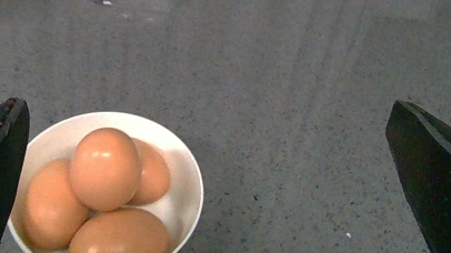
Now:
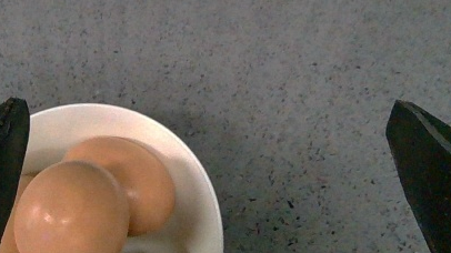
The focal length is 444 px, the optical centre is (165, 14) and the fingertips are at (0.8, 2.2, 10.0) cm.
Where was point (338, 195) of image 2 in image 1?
[291, 194]
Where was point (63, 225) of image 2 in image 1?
[104, 158]
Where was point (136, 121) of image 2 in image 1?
[143, 125]
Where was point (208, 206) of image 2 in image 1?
[194, 184]
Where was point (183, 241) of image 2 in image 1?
[175, 209]
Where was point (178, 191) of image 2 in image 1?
[173, 174]
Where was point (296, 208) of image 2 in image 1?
[259, 200]
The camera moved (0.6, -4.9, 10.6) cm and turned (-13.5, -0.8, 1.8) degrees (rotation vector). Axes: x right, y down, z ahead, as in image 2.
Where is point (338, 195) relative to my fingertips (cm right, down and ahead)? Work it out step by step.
Match in image 1: (291, 194)
Lens distortion: small
With the camera's turn undone = (291, 194) rotated by (13.5, 0.8, -1.8) degrees = (293, 78)
Parallax in y = 78 - 195 = -117 px
Pixels from centre = 78 - 14 = 64 px
Depth = (focal length · move down - pixels from centre · move ahead) / parallax = (444 · (-4.9) - 64 · 10.6) / (-117) = (-2175.6 - 678.4) / (-117) = -2854 / (-117) = 24.4 cm
Right of the camera ≈ 9.6 cm
Down from the camera ≈ 10.1 cm
From the fingertips = (right, down, depth) - fingertips = (9.6, 10.1, 24.4) - (0.8, 2.2, 10.0) = (8.8, 7.9, 14.4) cm
If I closed now, would that point be between the fingertips? no
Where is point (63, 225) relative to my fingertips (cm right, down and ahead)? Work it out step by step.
Match in image 1: (104, 158)
Lens distortion: small
With the camera's turn undone = (104, 158) rotated by (13.5, 0.8, -1.8) degrees = (116, 50)
Parallax in y = 50 - 225 = -175 px
Pixels from centre = 50 - 14 = 36 px
Depth = (focal length · move down - pixels from centre · move ahead) / parallax = (444 · (-4.9) - 36 · 10.6) / (-175) = (-2175.6 - 381.6) / (-175) = -2557.2 / (-175) = 14.6 cm
Right of the camera = (x - centre x) · depth / focal length = (63 - 165) · 14.6 / 444 = -3.4 cm
Down from the camera = (y - centre y) · depth / focal length = (225 - 14) · 14.6 / 444 = 6.9 cm
From the fingertips = (right, down, depth) - fingertips = (-3.4, 6.9, 14.6) - (0.8, 2.2, 10.0) = (-4.2, 4.7, 4.6) cm
If I closed now, would that point be between the fingertips? no
